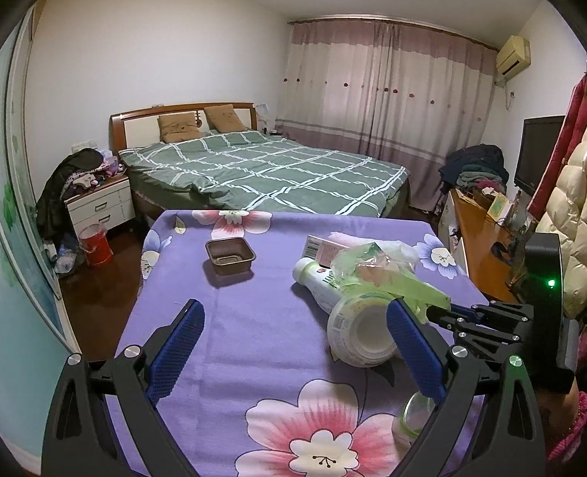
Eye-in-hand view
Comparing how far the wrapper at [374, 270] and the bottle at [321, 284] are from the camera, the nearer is the wrapper.
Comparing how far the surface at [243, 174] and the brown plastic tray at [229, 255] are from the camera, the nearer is the brown plastic tray at [229, 255].
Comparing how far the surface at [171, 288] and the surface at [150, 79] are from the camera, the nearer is the surface at [171, 288].
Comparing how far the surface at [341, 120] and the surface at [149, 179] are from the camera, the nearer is the surface at [149, 179].
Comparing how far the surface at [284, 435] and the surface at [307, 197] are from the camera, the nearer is the surface at [284, 435].
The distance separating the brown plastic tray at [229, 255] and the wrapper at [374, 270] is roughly 26.0 centimeters.
